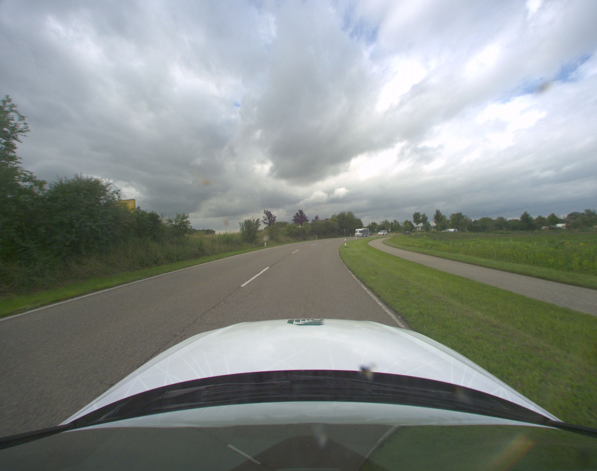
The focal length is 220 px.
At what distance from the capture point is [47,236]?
7448 mm

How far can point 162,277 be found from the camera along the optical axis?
7926 millimetres

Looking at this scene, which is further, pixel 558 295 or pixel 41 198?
pixel 41 198

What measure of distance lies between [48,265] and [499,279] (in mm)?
14536

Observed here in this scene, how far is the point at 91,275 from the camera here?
26.7ft

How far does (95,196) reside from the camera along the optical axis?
8.46 m

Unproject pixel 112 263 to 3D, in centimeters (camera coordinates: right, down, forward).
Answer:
(-803, 123, 946)

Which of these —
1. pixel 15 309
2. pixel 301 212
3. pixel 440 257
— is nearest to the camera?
pixel 15 309

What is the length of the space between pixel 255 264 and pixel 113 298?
262 inches

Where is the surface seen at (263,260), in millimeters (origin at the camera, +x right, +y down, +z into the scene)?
(-2347, 1542, 13271)

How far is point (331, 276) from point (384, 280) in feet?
5.98

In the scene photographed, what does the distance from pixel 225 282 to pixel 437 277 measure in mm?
7151

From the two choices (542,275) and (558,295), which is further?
(542,275)

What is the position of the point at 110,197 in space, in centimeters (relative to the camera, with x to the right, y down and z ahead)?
(-776, -146, 904)

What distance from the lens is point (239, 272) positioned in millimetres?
9129

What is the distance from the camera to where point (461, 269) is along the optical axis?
31.2 feet

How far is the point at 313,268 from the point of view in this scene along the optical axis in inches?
391

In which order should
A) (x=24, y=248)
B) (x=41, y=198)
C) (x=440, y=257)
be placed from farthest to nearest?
1. (x=440, y=257)
2. (x=41, y=198)
3. (x=24, y=248)

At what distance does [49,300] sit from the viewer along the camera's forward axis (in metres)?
5.04

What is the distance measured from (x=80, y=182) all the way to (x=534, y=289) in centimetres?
1683

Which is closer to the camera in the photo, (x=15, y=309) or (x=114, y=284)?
(x=15, y=309)

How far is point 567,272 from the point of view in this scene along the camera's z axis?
24.5 ft

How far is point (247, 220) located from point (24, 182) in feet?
74.0
